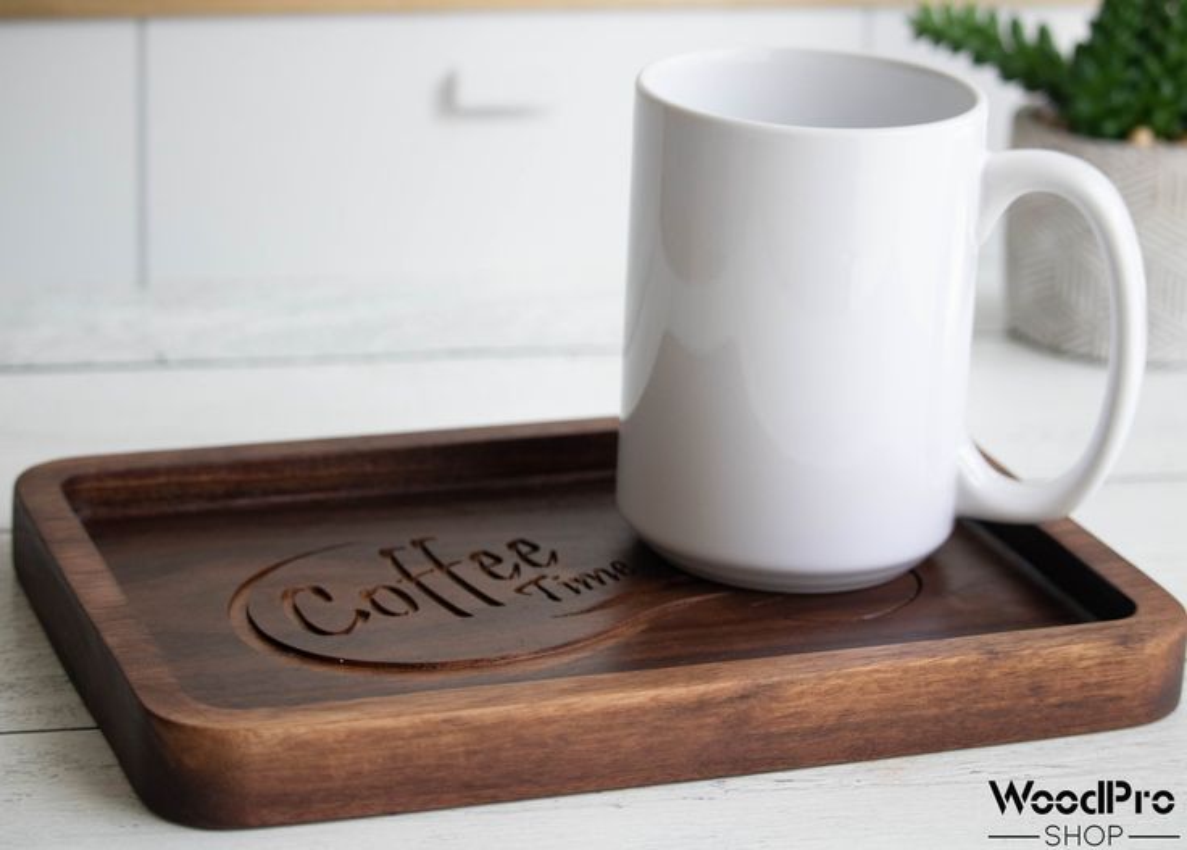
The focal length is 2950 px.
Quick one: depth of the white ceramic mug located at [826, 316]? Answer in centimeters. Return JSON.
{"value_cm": 70.1}

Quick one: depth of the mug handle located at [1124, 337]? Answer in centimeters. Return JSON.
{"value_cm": 71.9}

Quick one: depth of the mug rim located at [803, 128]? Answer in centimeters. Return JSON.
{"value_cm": 69.6}

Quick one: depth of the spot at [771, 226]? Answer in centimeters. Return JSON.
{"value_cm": 69.5}

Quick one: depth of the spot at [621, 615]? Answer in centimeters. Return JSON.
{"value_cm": 71.6}

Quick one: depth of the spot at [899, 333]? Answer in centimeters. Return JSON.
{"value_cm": 70.8}

